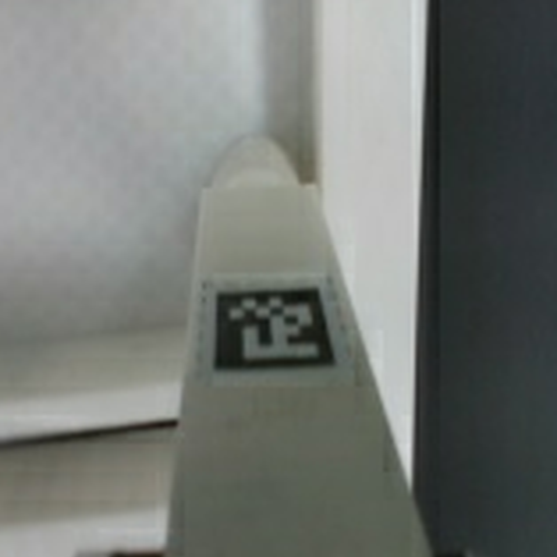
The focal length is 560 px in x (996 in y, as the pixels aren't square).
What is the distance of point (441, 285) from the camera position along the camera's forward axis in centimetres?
20.0

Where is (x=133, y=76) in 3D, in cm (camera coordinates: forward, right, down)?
(17.6, -4.6, -3.6)

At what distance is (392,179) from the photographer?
0.162m

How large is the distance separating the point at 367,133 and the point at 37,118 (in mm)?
104

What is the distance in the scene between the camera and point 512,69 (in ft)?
0.617

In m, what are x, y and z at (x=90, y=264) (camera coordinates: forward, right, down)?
(0.187, -0.064, -0.003)

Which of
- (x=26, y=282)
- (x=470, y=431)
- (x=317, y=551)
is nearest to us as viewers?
(x=317, y=551)

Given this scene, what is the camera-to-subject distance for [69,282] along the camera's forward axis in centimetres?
18.7

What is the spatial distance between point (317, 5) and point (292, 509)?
0.368 ft

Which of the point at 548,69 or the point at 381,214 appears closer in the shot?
the point at 381,214

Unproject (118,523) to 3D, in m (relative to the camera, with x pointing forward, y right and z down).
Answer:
(0.177, -0.051, 0.044)

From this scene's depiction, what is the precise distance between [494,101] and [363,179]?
0.188ft

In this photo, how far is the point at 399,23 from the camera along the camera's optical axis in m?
0.153

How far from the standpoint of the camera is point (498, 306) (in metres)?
0.204

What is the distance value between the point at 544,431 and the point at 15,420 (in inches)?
7.34

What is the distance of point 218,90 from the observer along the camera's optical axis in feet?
0.589

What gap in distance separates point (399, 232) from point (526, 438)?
0.087m

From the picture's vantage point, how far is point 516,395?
211mm

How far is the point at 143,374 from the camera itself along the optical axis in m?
0.177

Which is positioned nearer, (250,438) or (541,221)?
(250,438)

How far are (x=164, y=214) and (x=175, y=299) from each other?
0.017 m

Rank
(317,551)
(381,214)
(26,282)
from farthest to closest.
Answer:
1. (26,282)
2. (381,214)
3. (317,551)

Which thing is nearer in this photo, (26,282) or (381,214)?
(381,214)
